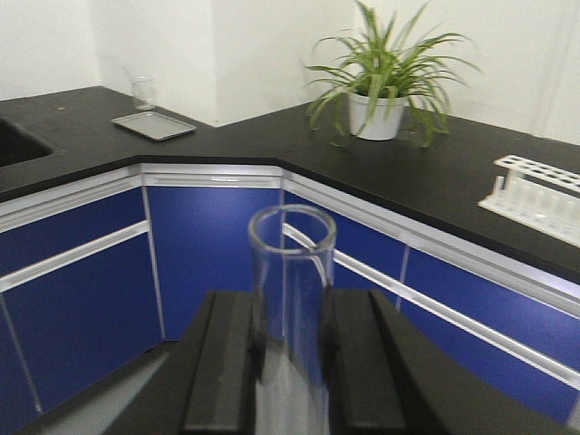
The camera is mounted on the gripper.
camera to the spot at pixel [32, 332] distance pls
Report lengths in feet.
Approximately 3.7 feet
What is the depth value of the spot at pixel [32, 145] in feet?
Approximately 4.1 feet
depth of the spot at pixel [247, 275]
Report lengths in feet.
Approximately 4.5 feet
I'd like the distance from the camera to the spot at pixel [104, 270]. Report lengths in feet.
Approximately 4.0 feet
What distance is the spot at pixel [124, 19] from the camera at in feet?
Approximately 5.0 feet
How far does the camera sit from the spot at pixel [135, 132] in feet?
Approximately 4.2 feet
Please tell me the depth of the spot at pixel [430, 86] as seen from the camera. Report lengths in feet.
Approximately 4.2 feet
